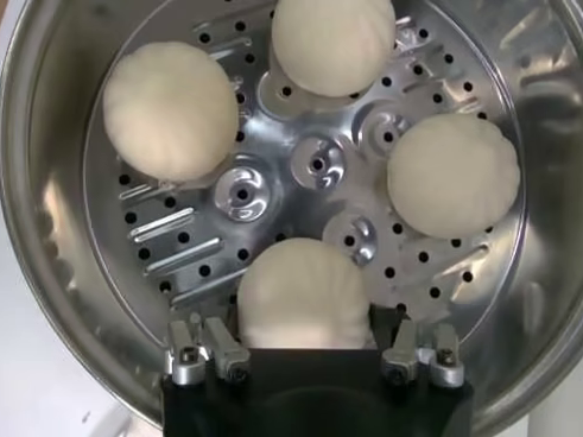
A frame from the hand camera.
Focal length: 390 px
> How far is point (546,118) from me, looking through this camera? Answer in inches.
9.0 in
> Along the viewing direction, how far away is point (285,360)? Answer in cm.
15.9 cm
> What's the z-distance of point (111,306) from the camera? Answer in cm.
20.3 cm
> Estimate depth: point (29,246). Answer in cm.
15.6 cm
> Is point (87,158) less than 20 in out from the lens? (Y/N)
Y
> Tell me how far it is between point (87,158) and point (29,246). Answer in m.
0.081 m
